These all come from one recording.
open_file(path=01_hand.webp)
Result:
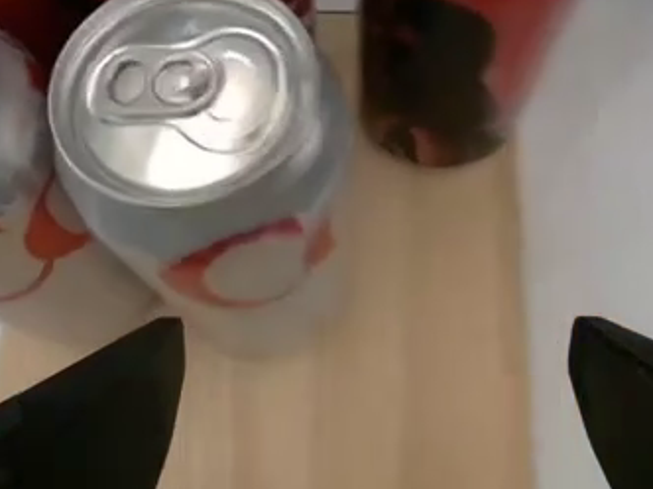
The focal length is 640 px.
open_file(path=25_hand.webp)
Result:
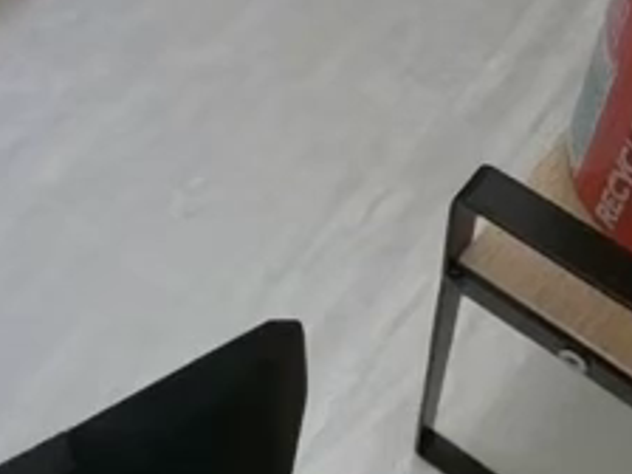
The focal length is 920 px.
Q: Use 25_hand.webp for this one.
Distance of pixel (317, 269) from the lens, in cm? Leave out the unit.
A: 37.1
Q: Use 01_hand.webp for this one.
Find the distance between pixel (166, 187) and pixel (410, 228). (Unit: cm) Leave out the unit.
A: 13.6
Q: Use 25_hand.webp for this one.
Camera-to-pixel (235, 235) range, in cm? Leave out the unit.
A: 38.1
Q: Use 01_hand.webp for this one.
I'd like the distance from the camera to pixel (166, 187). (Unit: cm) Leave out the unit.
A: 12.4
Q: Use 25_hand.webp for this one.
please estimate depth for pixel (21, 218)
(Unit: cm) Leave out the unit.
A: 39.0
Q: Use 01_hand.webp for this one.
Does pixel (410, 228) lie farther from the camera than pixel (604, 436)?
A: yes
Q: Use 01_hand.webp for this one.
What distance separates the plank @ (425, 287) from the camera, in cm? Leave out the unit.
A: 23.7
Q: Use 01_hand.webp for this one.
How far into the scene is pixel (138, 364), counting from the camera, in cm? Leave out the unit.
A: 8.7
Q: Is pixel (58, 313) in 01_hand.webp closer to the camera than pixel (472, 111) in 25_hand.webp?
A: yes
